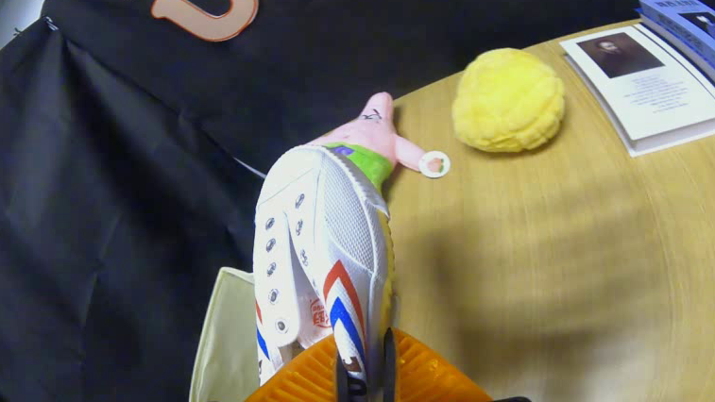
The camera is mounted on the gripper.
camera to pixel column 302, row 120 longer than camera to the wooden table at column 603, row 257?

Yes.

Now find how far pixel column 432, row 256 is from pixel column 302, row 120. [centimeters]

79.0cm.

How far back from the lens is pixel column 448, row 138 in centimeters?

50.7cm.

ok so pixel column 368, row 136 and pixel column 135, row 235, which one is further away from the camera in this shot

Pixel column 135, row 235.

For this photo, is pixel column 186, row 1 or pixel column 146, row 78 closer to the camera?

Pixel column 186, row 1.

